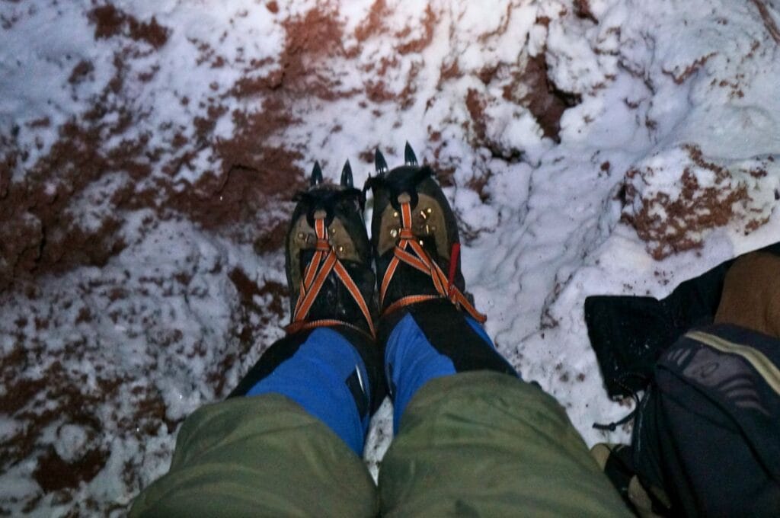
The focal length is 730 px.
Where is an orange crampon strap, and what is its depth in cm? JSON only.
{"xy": [426, 266], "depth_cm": 91.0}
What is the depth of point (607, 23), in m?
0.915
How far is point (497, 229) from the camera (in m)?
0.964
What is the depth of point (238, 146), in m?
0.942
